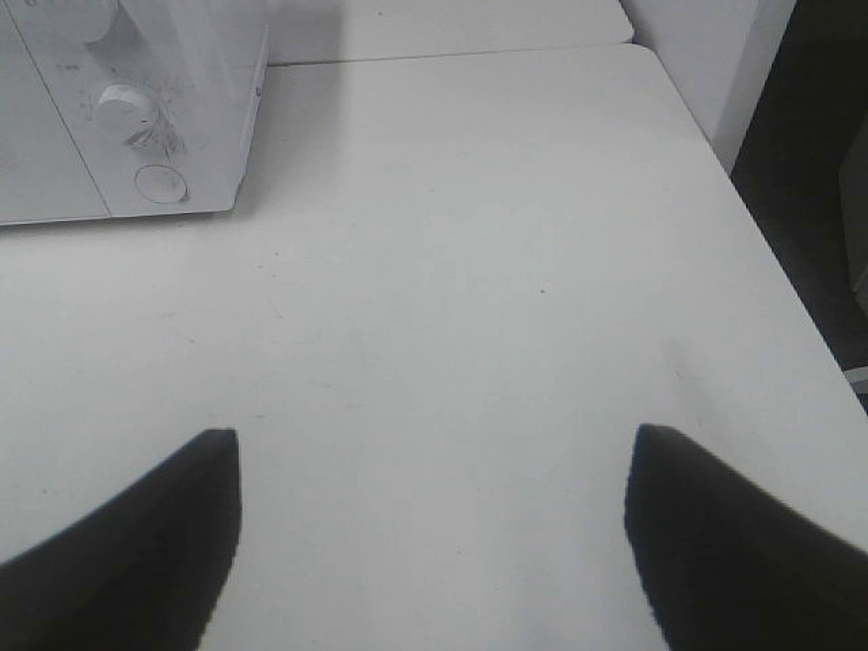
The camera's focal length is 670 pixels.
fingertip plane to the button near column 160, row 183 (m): 0.399
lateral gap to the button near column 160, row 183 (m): left: 0.192
